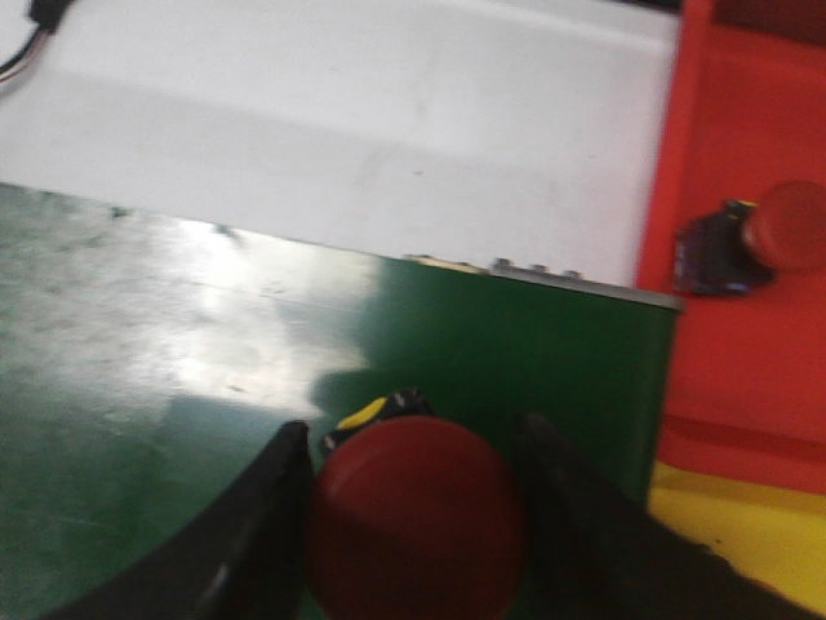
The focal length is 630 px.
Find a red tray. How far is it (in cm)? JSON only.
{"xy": [749, 349], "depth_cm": 31.4}
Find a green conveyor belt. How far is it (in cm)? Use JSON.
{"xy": [167, 388], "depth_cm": 22.6}
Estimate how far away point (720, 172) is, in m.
0.327
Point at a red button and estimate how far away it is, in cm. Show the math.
Location: (417, 518)
Edges: (311, 504), (522, 504)
Size in pixels = 522 - 311 = 211 px
Physical size ~ 3.4 cm
Depth = focal length * physical size / size in pixels = 630 * 3.4 / 211 = 10.2 cm
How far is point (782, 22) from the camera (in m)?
0.333
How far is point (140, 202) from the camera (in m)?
0.307
